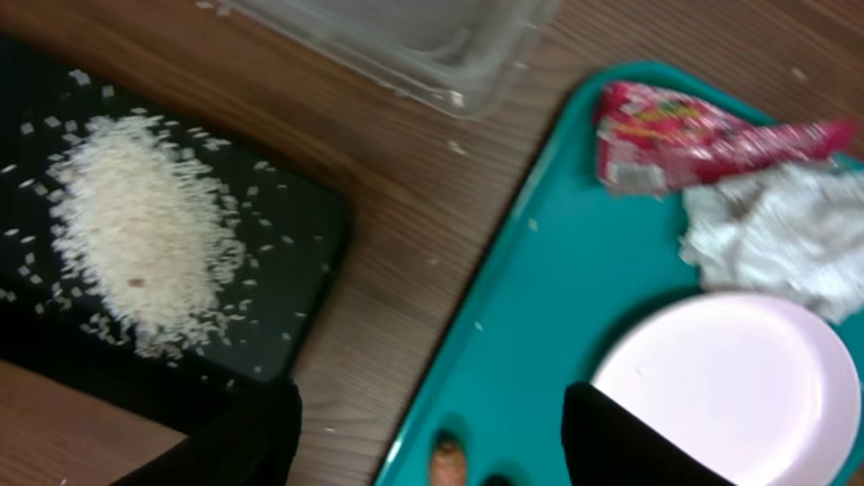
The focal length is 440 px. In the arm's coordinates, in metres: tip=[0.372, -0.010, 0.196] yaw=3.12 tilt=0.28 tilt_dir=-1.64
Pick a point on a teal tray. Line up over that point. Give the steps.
Teal tray: at (583, 269)
Spot straight below the gripper: (427, 241)
Offset right in the image ≈ 0.105 m
Offset up in the image ≈ -0.018 m
Image right, in the arm's axes = (cos(yaw), sin(yaw)) = (cos(3.12), sin(3.12)) = (-1.000, 0.022)
Image up, in the arm's axes = (-sin(yaw), cos(yaw)) = (-0.022, -1.000)
Move = offset right × image right + offset up × image up = 0.105 × (-1.000, 0.022) + (-0.018) × (-0.022, -1.000) = (-0.105, 0.020) m
Goal = tip + move = (0.372, -0.010) + (-0.105, 0.020) = (0.267, 0.010) m
Length of the move = √((-0.105)² + 0.020²) = 0.107 m
Lined up to begin with (within 0.02 m)? 0.107 ≥ 0.02, so no
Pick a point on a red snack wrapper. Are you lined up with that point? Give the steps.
Red snack wrapper: at (672, 143)
Spot straight below the gripper: (427, 241)
Offset right in the image ≈ 0.145 m
Offset up in the image ≈ 0.065 m
Image right, in the arm's axes = (cos(yaw), sin(yaw)) = (cos(3.12), sin(3.12)) = (-1.000, 0.022)
Image up, in the arm's axes = (-sin(yaw), cos(yaw)) = (-0.022, -1.000)
Move = offset right × image right + offset up × image up = 0.145 × (-1.000, 0.022) + 0.065 × (-0.022, -1.000) = (-0.146, -0.062) m
Goal = tip + move = (0.372, -0.010) + (-0.146, -0.062) = (0.226, -0.072) m
Length of the move = √((-0.146)² + (-0.062)²) = 0.159 m
Lined up (within 0.02 m)? 0.159 ≥ 0.02, so no
